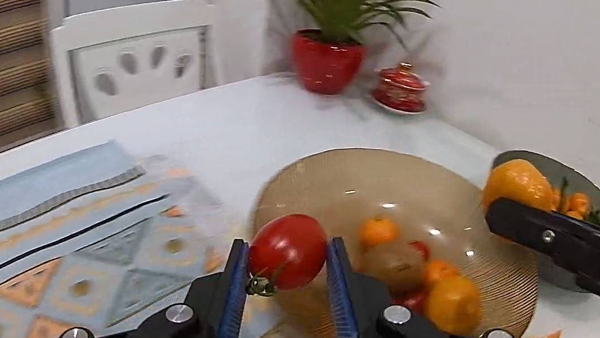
- Suppose an object were set at the exact midpoint of the tomato at pixel <289, 257> and the kiwi. Would it show up right of the tomato at pixel <289, 257> in the image?
= yes
- To bring the tomato at pixel <289, 257> horizontally closer to the kiwi, is moving it leftward in the image the wrong way?
= yes
- If the tomato at pixel <289, 257> and the kiwi were slid sideways until both sat on one line of sight from the camera, which would block the view of the other, the tomato at pixel <289, 257> or the kiwi?
= the tomato
